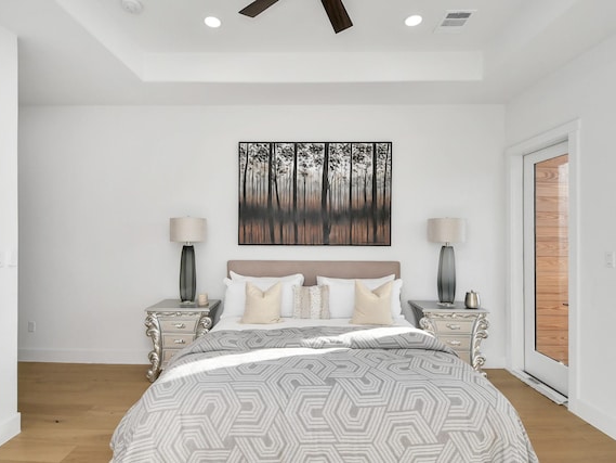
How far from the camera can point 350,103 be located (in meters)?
4.14

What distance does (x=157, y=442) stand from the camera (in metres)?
1.84

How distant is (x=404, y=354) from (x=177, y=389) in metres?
1.33

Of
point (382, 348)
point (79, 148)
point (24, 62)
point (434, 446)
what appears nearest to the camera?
point (434, 446)

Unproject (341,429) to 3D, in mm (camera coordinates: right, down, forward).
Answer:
(159, 946, 1908)

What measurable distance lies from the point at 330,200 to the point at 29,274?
10.9ft

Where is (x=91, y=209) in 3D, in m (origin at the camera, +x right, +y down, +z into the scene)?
(-2.31, -0.23, 4.19)

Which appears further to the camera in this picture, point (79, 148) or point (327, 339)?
point (79, 148)

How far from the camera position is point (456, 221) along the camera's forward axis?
385 cm

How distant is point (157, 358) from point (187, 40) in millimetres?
2825

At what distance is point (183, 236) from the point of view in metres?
3.78

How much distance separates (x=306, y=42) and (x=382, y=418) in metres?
2.92

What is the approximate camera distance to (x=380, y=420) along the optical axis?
6.31 feet

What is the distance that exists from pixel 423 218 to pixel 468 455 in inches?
105

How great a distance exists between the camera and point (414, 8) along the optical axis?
289 centimetres

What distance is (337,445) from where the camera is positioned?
1885 mm

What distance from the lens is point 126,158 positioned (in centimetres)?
420

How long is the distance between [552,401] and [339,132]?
3084 millimetres

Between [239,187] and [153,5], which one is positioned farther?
[239,187]

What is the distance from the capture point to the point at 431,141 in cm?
425

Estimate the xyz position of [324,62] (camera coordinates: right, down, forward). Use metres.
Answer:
(0.14, -1.52, 3.58)

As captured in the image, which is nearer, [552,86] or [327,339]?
[327,339]

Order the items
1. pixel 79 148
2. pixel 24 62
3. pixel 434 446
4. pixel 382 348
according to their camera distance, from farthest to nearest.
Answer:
pixel 79 148 > pixel 24 62 > pixel 382 348 > pixel 434 446
